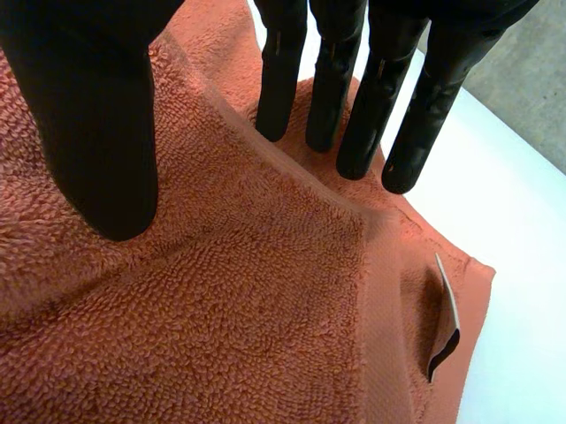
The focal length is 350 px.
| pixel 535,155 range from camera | 483 mm |
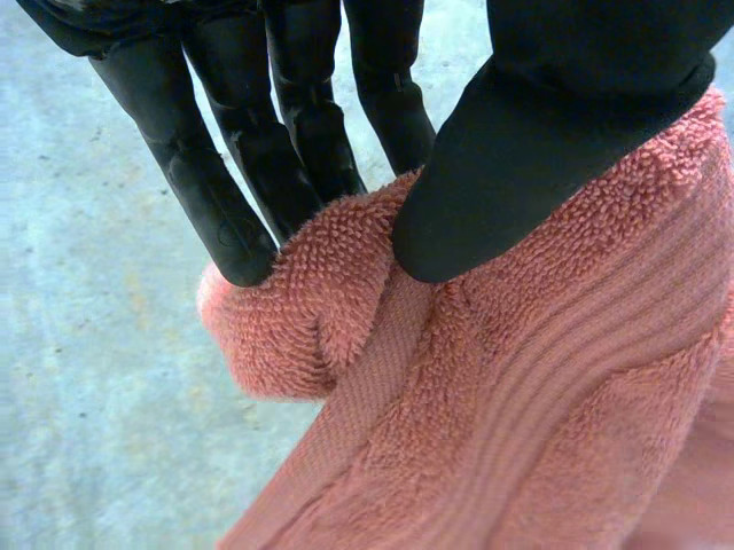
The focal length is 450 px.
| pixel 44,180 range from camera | 653 mm |
